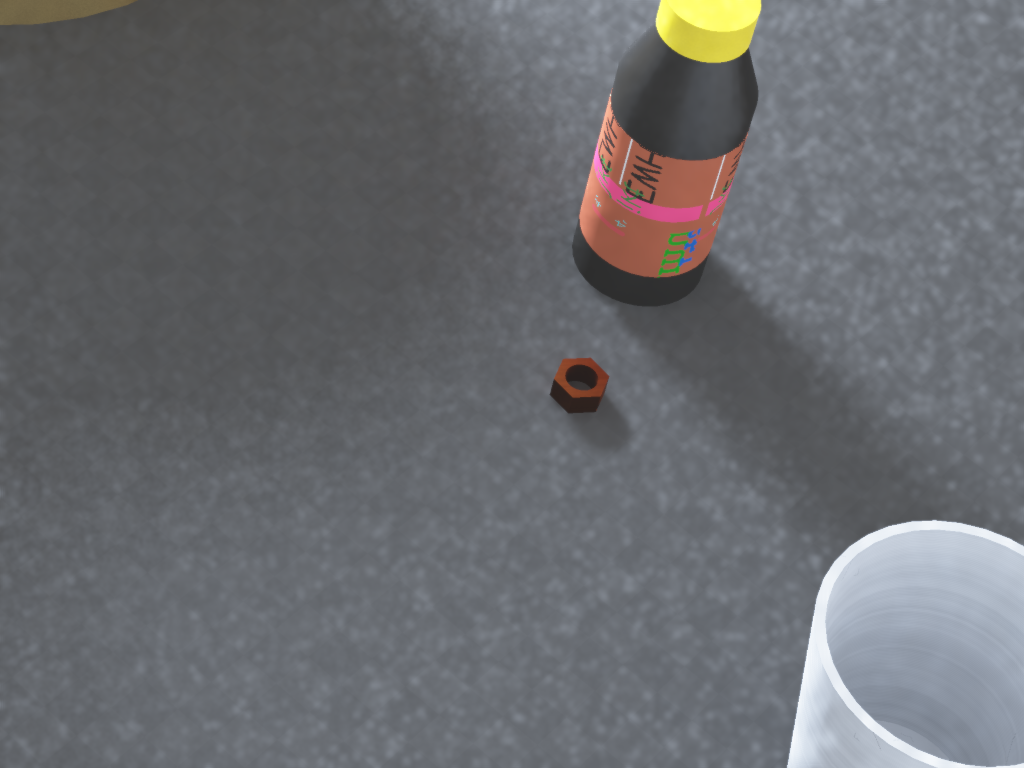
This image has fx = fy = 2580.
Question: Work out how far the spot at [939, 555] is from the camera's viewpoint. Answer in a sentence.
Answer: I'd estimate 72.3 centimeters.

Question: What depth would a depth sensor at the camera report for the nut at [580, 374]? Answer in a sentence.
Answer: The camera is 83.8 centimeters from the nut at [580, 374].

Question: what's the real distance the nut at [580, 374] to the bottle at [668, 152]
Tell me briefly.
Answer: Roughly 7.9 centimeters.

